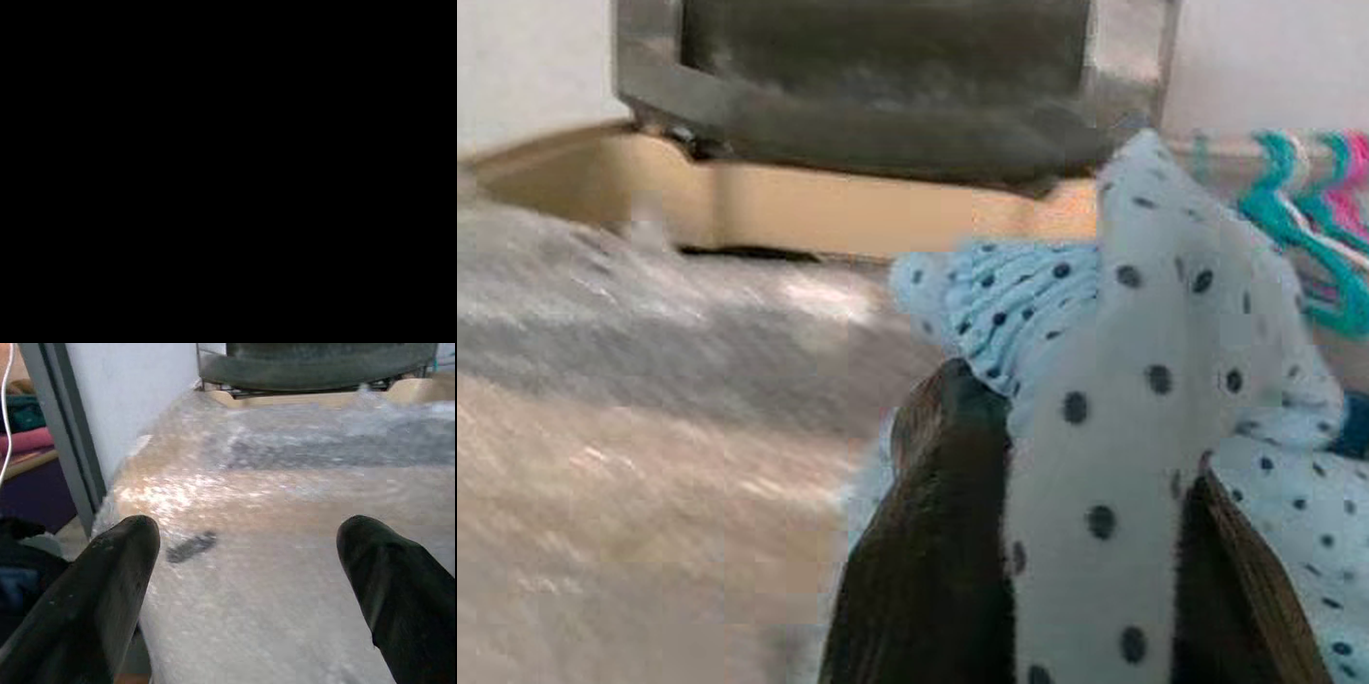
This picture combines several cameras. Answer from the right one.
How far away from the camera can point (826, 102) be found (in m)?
0.574

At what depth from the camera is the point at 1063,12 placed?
1.670ft

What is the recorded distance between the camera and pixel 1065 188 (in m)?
0.533

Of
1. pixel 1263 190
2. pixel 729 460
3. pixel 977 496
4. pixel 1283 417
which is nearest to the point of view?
pixel 977 496

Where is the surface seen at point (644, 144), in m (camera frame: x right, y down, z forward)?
(-0.203, -0.150, 0.612)

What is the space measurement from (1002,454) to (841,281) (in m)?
0.227

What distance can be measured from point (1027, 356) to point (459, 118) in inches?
40.38

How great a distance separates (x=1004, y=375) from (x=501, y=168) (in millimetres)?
531

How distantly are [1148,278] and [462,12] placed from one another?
3.380 feet

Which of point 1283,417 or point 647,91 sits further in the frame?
point 647,91

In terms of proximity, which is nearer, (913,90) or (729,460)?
(729,460)

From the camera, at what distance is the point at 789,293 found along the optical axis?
0.287 metres

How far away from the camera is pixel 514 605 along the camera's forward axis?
249 millimetres

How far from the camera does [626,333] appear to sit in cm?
27.9

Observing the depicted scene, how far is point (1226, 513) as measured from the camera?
70 mm

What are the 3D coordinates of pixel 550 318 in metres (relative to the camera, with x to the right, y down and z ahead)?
(-0.125, -0.008, 0.283)

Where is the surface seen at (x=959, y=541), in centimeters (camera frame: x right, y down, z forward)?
(0.4, 1.6, 6.2)

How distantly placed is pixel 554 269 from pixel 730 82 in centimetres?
33.9

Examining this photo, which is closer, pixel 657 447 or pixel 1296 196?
pixel 657 447

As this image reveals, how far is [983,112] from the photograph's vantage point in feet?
1.772

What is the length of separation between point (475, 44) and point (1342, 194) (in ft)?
2.905

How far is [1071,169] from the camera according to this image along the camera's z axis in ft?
1.746

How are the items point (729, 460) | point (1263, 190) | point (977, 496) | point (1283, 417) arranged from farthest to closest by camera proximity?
point (1263, 190) > point (729, 460) > point (1283, 417) > point (977, 496)
